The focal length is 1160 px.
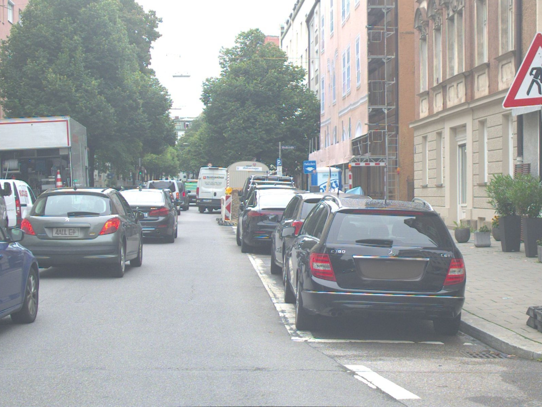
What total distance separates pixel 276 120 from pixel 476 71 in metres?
37.9

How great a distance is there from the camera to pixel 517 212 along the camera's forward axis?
24.4 m

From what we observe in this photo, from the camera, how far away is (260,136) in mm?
71284

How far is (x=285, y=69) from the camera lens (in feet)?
241

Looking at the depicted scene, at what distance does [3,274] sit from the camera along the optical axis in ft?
36.5

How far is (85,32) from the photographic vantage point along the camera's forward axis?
192 feet

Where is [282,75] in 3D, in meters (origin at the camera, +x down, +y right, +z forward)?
(-7.99, 0.69, 72.76)

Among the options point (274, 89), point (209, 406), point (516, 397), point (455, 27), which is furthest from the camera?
point (274, 89)

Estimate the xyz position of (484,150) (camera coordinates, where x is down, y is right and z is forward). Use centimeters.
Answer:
(-154, 624, 3399)

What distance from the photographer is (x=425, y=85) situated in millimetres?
43634

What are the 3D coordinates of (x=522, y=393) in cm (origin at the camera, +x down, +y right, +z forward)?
(145, 194, 895)

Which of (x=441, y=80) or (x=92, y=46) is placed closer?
(x=441, y=80)

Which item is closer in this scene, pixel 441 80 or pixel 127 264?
pixel 127 264

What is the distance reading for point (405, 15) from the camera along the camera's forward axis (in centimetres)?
4793

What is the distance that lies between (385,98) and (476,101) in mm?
20856

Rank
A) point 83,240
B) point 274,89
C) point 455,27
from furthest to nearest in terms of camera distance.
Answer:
point 274,89, point 455,27, point 83,240

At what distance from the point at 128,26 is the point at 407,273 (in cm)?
6015

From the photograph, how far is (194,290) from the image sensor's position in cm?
1688

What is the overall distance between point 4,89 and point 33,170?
74.9 feet

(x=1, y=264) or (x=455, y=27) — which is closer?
(x=1, y=264)

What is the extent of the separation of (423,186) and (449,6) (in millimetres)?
10848

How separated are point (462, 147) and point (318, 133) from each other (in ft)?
119

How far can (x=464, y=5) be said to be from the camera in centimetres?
3631
